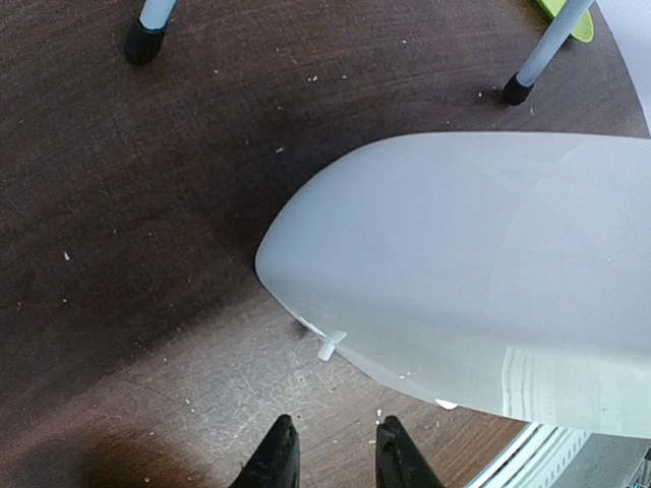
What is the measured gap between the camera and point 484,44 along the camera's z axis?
227 millimetres

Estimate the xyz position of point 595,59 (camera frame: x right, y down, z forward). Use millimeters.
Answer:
(348, -259, 312)

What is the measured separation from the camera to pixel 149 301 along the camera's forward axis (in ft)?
0.479

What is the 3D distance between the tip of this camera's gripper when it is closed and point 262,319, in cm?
8.4

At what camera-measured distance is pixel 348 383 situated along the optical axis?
0.184 m

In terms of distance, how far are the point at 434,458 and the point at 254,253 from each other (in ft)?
0.621

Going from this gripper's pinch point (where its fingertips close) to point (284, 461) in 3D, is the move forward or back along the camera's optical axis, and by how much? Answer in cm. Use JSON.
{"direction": "back", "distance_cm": 2.2}

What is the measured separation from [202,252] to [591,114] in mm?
414

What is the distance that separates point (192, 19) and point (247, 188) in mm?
105

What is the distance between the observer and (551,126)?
0.842ft

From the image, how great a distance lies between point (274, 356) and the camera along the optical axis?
0.553ft

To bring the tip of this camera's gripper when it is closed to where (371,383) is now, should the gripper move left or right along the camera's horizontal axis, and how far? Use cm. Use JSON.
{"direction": "right", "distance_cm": 2.1}

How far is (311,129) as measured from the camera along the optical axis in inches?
6.87

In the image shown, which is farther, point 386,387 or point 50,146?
point 386,387

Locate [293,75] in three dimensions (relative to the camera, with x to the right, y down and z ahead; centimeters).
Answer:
(-2.2, -9.8, 17.0)

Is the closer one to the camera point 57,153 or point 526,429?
point 57,153

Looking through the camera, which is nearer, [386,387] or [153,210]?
[153,210]

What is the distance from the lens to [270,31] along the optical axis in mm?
164

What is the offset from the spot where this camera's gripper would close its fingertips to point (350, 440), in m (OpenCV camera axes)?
(0.009, 0.059, 0.092)

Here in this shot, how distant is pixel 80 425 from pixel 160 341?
70 mm

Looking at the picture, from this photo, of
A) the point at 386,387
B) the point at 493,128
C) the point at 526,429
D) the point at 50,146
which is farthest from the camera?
the point at 526,429

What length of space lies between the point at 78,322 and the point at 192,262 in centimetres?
6.7

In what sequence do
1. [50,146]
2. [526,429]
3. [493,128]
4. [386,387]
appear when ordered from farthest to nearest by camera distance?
[526,429]
[493,128]
[386,387]
[50,146]

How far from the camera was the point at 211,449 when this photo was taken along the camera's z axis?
0.509ft

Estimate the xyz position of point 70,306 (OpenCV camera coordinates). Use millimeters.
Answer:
(-127, 25, 131)

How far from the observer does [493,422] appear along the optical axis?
0.756 ft

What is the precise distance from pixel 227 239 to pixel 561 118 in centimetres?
31.8
